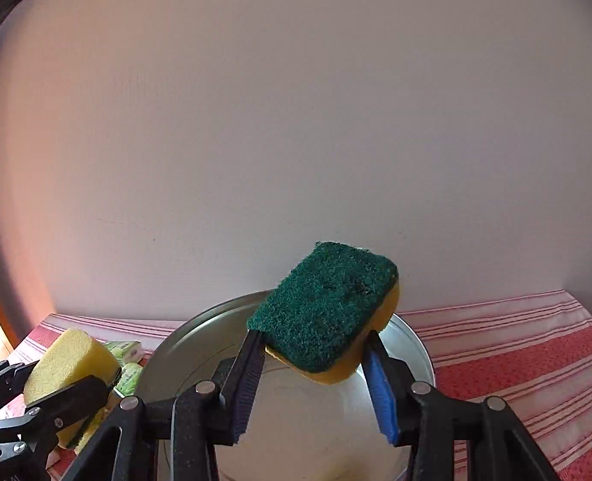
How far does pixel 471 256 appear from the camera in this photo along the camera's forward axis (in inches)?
11.66

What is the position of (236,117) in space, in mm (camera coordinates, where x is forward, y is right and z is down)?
(276, -69, -143)

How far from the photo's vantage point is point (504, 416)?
0.048m

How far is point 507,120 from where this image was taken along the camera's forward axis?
0.746 ft

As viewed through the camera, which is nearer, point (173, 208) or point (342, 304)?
point (342, 304)

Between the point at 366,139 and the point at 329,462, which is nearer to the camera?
the point at 329,462

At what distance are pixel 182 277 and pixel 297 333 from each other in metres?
0.298

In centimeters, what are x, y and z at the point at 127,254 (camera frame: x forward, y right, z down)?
(36.0, -26.8, 1.6)

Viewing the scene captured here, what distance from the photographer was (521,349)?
0.213m

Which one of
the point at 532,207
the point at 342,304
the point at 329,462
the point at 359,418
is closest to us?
the point at 342,304

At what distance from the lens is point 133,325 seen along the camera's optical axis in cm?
37.9

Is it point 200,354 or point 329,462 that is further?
point 200,354

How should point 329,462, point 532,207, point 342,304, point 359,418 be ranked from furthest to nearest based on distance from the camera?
point 532,207, point 359,418, point 329,462, point 342,304

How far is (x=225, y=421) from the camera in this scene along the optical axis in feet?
0.207

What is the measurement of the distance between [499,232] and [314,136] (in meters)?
0.271

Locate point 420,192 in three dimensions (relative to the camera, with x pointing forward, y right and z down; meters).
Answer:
(0.281, 0.144, -0.058)

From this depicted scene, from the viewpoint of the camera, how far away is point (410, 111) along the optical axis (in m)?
0.250

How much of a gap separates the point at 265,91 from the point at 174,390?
33.9 cm

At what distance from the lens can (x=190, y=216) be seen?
0.325m

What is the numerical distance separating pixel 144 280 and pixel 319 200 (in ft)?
0.981

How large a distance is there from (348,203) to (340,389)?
0.662 ft

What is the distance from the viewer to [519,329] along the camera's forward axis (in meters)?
0.244

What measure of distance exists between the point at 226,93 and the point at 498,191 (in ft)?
1.157
